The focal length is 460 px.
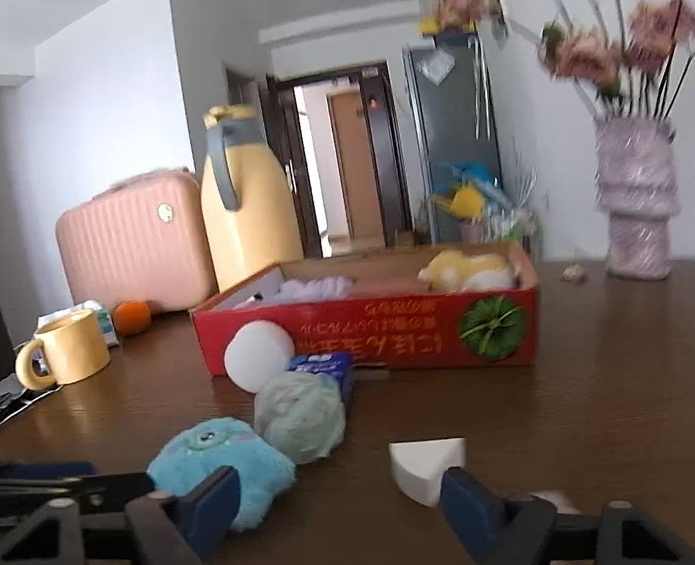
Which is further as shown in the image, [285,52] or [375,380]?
[285,52]

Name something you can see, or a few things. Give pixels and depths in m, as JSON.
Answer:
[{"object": "yellow plush", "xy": [466, 269], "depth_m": 0.519}]

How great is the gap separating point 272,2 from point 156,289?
3959mm

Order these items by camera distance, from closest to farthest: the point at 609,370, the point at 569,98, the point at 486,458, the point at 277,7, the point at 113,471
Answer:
the point at 486,458
the point at 113,471
the point at 609,370
the point at 569,98
the point at 277,7

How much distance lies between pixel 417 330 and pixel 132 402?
0.978 ft

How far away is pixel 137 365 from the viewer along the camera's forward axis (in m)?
0.531

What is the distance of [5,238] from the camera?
10.538 ft

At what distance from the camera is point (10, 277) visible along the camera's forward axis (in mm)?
3313

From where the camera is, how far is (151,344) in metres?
0.610

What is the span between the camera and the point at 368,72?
461.8 centimetres

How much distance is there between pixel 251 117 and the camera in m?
0.652

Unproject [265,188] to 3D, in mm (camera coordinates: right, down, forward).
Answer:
(-117, -139, 643)

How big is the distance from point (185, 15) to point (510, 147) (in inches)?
96.87

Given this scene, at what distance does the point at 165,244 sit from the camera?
0.709 meters

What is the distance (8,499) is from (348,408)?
26.6cm

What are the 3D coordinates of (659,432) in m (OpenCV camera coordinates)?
(0.213, 0.091, 0.243)

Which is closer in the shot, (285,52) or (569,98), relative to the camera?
(569,98)

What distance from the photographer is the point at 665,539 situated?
6.6 centimetres
